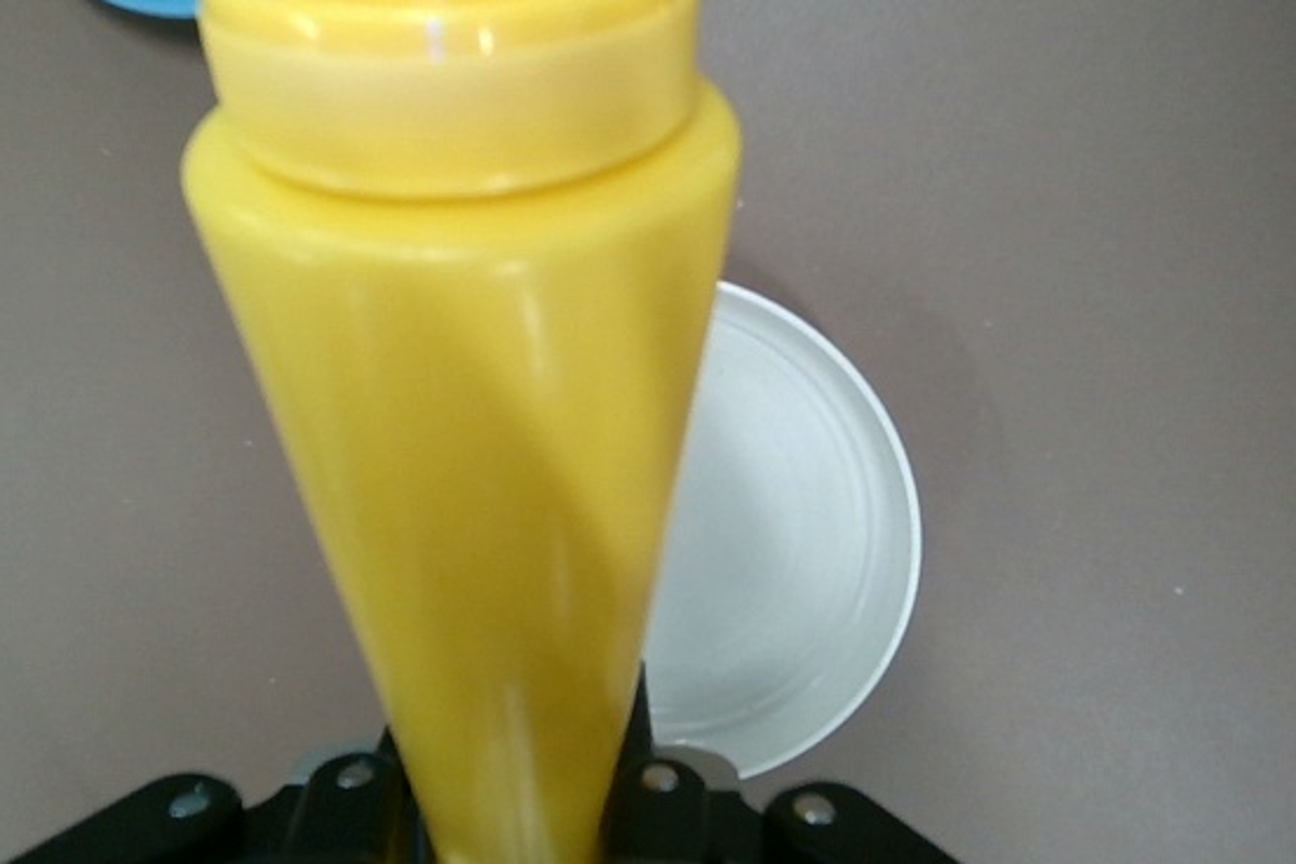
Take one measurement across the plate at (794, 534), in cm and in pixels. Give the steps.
Physical span ≈ 16.4 cm
Edge pixels: (747, 776), (835, 349)
Span in pixels = √((835 - 747)² + (776 - 349)²) = 436 px
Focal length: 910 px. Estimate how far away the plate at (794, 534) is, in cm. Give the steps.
Depth = focal length · physical span / span in pixels = 910 · 16.4 / 436 = 34.2 cm
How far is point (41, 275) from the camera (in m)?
0.369
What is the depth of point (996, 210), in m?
0.317
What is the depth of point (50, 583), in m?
0.395
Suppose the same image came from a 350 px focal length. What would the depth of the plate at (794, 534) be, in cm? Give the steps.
Depth = focal length · physical span / span in pixels = 350 · 16.4 / 436 = 13.2 cm
